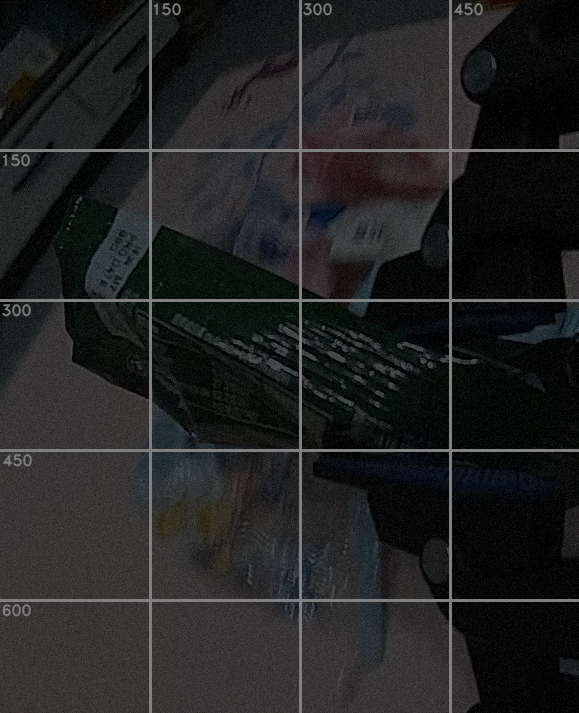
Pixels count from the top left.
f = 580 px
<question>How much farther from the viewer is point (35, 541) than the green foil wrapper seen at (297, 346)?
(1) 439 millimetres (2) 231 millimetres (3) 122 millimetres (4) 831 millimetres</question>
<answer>(2) 231 millimetres</answer>
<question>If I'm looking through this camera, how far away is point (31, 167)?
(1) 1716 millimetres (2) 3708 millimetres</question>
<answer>(1) 1716 millimetres</answer>
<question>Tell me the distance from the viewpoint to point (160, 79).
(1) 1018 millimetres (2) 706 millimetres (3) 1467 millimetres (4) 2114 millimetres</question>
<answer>(4) 2114 millimetres</answer>
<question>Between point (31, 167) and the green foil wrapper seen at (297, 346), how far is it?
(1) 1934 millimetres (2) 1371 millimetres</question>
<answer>(1) 1934 millimetres</answer>
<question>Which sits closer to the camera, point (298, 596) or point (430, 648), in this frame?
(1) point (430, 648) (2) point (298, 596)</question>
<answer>(1) point (430, 648)</answer>
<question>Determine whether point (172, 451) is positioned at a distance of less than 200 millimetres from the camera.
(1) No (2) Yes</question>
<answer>(1) No</answer>
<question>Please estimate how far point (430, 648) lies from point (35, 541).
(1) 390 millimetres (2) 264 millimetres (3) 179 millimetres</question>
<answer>(2) 264 millimetres</answer>
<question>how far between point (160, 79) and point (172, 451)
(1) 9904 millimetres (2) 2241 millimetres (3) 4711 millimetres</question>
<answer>(2) 2241 millimetres</answer>
